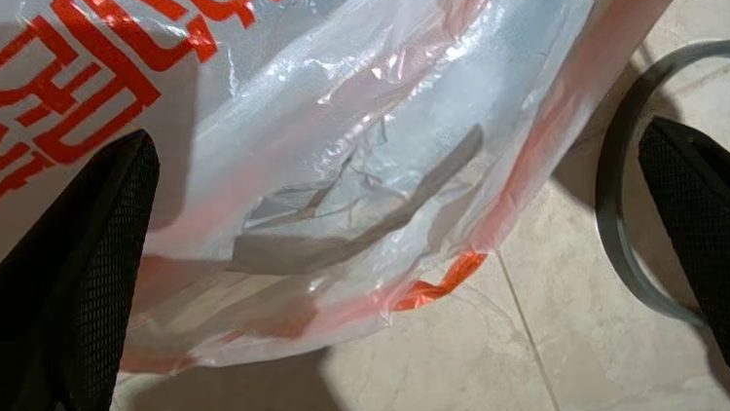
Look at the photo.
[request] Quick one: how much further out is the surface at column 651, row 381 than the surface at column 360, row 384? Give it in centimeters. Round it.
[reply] Estimated 9 centimeters.
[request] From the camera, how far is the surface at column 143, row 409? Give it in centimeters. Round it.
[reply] Close to 45 centimeters.
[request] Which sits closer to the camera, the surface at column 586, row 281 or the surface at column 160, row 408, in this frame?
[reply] It's the surface at column 160, row 408.
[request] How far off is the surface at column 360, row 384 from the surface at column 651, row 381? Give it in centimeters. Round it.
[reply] The distance is about 28 centimeters.
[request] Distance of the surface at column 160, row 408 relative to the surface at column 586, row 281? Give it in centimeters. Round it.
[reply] roughly 36 centimeters
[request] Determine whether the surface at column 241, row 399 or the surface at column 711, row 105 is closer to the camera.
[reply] The surface at column 241, row 399, it seems.
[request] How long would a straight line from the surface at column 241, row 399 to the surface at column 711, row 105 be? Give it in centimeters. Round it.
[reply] approx 47 centimeters
